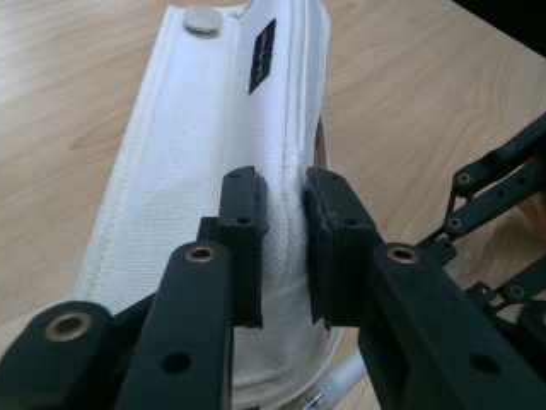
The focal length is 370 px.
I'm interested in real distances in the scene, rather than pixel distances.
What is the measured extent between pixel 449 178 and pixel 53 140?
0.843 ft

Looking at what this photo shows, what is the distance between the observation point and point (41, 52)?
22.6 cm

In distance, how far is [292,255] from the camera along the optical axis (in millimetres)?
103

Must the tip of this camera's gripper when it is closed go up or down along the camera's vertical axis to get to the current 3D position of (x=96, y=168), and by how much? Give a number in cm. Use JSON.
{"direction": "up", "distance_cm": 2.1}

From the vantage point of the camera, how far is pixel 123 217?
17.5 cm

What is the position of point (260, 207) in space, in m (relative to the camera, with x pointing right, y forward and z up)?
(-0.004, 0.100, -0.001)

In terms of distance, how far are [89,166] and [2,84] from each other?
2.99 inches

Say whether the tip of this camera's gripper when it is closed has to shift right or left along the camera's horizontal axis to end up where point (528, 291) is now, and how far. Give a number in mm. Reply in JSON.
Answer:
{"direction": "right", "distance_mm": 106}

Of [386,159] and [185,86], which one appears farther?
[386,159]

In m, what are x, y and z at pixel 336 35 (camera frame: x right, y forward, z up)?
(0.058, 0.339, 0.155)

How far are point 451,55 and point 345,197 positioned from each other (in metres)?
0.36

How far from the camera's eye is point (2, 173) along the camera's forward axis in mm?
175

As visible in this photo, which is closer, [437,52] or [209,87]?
[209,87]

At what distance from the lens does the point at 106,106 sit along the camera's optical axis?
0.22 meters

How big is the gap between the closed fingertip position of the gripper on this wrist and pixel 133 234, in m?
0.09

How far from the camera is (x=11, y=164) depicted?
7.03 inches

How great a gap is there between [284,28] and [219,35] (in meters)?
0.10

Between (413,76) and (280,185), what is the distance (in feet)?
0.91

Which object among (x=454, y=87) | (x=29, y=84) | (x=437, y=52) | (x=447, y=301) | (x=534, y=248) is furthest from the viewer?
(x=437, y=52)

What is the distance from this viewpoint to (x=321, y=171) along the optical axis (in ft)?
0.39

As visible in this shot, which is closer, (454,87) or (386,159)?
(386,159)

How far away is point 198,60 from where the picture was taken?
23.7 centimetres

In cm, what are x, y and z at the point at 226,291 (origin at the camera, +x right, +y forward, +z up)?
(-0.8, 6.5, -1.5)

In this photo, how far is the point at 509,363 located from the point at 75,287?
157mm

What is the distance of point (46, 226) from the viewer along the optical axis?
0.549 ft

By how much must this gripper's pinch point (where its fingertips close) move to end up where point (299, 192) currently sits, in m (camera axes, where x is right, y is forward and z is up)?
(0.003, 0.004, 0.006)

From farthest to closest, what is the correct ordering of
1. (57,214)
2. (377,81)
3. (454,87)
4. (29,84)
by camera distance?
(454,87), (377,81), (29,84), (57,214)
